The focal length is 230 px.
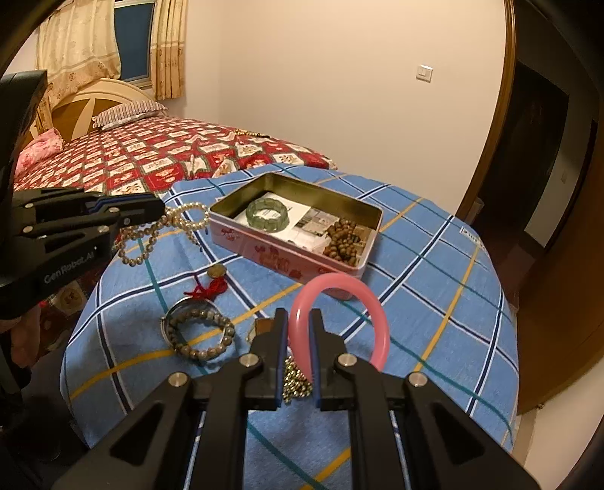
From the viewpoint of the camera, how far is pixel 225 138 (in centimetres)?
68.0

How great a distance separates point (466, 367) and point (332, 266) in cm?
19.3

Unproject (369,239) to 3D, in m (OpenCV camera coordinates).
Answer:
(0.107, -0.026, 0.323)

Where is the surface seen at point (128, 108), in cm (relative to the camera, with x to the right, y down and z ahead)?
(-128.4, -114.9, 115.2)

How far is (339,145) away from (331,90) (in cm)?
40.5

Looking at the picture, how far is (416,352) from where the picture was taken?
0.197 metres

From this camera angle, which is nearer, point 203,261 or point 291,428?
point 291,428

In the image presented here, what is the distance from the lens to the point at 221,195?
14.13 inches

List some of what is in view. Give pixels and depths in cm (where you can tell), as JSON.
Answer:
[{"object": "smooth pink ring bangle", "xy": [340, 298]}, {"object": "blue checked tablecloth", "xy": [434, 294], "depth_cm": 25.7}, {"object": "pearl necklace", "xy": [167, 219]}, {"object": "coin-like charm", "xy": [210, 288], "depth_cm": 23.0}, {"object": "grey-brown bead bracelet", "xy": [200, 336]}]

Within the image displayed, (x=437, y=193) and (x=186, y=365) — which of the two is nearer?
(x=186, y=365)

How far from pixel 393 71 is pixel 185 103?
1.939m

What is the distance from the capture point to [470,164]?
3.044 feet

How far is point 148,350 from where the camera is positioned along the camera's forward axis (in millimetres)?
163

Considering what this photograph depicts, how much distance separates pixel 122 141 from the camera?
754 millimetres

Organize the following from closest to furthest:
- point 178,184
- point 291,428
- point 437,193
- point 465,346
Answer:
1. point 291,428
2. point 465,346
3. point 178,184
4. point 437,193

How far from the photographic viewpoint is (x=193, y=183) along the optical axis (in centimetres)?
36.3

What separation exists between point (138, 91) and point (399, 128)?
2.113m

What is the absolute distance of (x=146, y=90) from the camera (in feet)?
4.431
